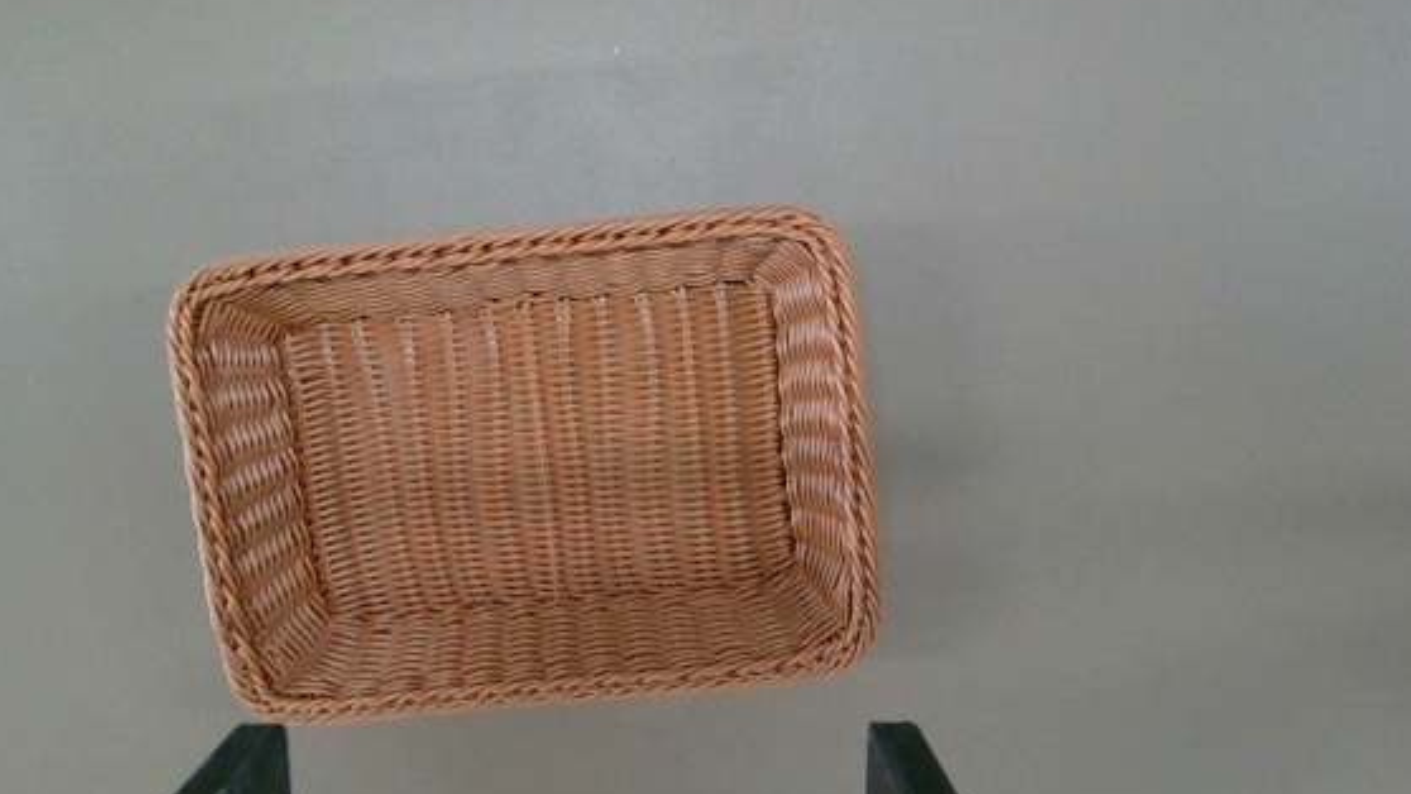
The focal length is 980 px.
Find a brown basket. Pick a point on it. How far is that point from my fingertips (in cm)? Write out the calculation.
Where the fingertips would meet: at (581, 745), depth ≈ 16.4 cm
Brown basket: at (509, 238), depth ≈ 48.2 cm
Forward = object depth − fingertip depth = 48.2 − 16.4 = 31.8 cm
Right of the fingertips ≈ -5.5 cm
Down from the fingertips ≈ -12.9 cm
Distance = √(forward² + right² + down²) = √(31.8² + (-5.5)² + (-12.9)²) = 34.8 cm
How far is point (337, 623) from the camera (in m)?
0.562
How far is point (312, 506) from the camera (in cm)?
55.6
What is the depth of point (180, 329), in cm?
48.7
